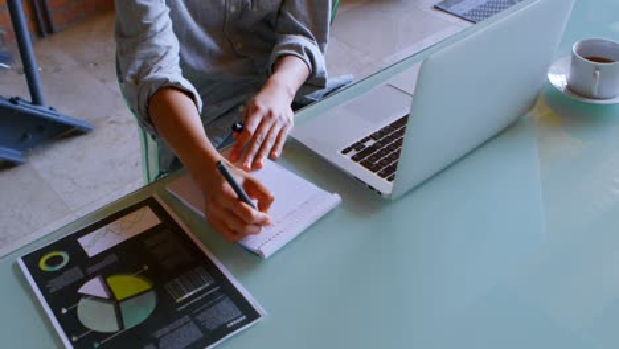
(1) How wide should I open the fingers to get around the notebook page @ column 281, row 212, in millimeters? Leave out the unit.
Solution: 128
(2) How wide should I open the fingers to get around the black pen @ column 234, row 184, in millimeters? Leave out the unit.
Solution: 9
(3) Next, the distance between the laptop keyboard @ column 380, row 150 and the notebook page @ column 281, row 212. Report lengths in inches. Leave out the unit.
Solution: 7.7
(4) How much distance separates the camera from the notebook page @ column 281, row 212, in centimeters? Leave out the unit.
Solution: 133.7
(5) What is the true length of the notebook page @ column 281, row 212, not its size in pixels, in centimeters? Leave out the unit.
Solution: 22.8
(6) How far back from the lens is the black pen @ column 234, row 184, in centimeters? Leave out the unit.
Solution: 129.7
